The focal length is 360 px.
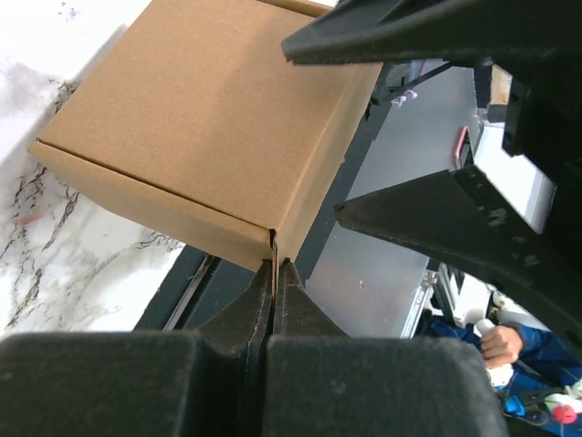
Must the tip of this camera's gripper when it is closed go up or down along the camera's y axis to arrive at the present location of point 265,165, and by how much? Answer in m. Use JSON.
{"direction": "up", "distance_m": 0.039}

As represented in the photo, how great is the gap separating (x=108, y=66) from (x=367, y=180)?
35.8 centimetres

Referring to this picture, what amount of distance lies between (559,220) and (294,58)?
0.386ft

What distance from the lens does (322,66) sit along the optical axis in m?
0.142

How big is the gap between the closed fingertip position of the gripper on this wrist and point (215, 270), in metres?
0.148

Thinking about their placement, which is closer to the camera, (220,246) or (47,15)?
(220,246)

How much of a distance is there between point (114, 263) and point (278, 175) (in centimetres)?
14.6

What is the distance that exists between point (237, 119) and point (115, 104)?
0.050 m

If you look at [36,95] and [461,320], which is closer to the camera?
[36,95]

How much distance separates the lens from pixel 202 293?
0.278 meters

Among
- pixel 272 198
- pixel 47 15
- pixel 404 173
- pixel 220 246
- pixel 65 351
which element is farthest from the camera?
pixel 404 173

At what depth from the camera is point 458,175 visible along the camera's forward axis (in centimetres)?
18.0

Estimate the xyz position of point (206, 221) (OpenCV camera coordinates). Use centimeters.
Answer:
(-2.9, 0.0, 11.9)

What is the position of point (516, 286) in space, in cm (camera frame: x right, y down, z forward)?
(8.9, 2.5, 14.1)

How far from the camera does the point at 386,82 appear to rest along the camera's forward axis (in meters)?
0.446

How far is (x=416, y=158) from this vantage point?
0.584 metres

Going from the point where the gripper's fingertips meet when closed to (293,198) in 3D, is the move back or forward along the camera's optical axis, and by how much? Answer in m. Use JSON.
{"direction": "back", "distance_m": 0.031}

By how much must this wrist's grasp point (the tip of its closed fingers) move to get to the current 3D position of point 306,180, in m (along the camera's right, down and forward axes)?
(0.011, -0.034, -0.022)

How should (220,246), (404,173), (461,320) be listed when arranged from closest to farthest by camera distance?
(220,246), (404,173), (461,320)

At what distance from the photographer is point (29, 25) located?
16.3cm

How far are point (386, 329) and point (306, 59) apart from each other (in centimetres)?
58.2

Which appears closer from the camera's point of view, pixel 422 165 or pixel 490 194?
pixel 490 194

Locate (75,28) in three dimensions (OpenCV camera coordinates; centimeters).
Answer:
(-11.0, -9.7, 17.7)

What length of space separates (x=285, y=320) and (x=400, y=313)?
63.8cm

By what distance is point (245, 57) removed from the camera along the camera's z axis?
145 millimetres

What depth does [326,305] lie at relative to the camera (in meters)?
0.434

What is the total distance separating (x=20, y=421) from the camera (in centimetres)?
2.9
